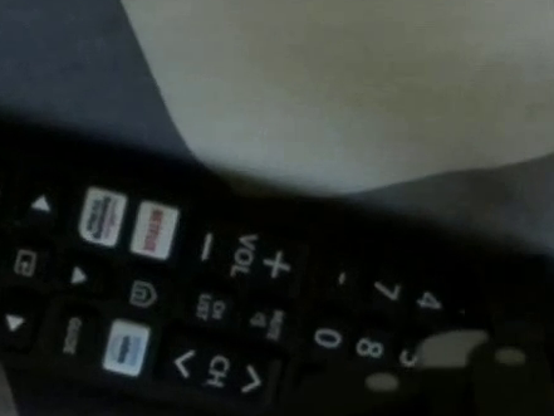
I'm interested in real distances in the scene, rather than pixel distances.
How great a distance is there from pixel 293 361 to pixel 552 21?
80 millimetres

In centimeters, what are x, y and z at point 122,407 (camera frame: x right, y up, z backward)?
(-3.1, -4.0, -19.0)

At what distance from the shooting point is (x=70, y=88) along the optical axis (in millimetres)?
175

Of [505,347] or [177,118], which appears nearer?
[505,347]

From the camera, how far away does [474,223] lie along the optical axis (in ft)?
0.57

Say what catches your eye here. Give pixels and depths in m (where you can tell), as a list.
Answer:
- remote (93, 249): 0.178 m
- visible digits (368, 350)

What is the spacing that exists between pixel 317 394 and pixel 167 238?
0.07 meters

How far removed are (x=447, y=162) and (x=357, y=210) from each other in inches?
0.79

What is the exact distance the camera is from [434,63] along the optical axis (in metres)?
0.17

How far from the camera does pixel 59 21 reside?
17.1 cm

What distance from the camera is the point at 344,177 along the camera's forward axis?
17.5 cm

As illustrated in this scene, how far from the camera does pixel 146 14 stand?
169mm

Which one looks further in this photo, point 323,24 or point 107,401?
point 107,401

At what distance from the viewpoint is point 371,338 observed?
177 millimetres

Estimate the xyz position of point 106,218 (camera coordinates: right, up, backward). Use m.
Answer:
(-0.032, -0.002, -0.176)

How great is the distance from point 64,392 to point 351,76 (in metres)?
0.09

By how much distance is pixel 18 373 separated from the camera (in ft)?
0.62

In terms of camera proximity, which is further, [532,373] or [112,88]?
[112,88]
